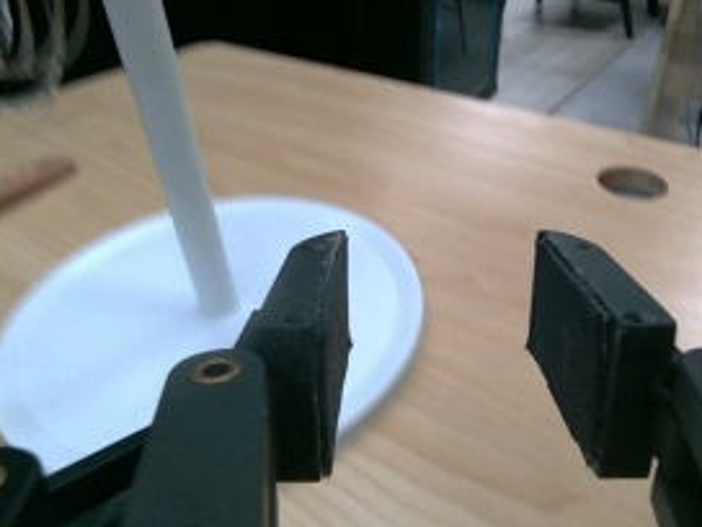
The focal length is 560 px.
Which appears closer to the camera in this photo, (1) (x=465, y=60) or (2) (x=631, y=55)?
(1) (x=465, y=60)

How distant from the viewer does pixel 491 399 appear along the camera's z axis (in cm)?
24.7

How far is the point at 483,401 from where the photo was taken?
247 mm

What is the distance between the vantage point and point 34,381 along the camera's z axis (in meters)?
0.27

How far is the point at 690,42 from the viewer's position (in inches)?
50.17

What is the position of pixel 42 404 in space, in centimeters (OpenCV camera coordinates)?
(-13.1, 6.0, 25.5)

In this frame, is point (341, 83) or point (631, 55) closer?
point (341, 83)

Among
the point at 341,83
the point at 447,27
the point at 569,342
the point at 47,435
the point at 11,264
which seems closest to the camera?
the point at 569,342

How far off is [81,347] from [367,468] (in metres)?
0.15

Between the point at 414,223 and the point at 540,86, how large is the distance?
225.5cm

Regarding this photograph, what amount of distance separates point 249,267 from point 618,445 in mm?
264

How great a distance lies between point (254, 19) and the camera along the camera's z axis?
4.752ft

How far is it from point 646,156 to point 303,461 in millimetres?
435

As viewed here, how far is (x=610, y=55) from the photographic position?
2.62 metres

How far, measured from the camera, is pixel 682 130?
170.3 centimetres

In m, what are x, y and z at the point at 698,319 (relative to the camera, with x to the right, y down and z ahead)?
(0.182, 0.029, 0.276)

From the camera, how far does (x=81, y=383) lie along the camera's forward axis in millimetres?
263

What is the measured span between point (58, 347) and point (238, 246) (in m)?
0.10

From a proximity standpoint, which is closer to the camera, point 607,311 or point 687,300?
point 607,311

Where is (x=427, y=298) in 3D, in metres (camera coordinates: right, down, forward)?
(0.042, 0.019, 0.305)

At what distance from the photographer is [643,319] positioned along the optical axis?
0.07 meters

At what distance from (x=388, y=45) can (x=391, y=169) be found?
1287mm

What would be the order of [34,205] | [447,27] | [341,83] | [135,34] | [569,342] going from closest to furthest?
[569,342], [135,34], [34,205], [341,83], [447,27]
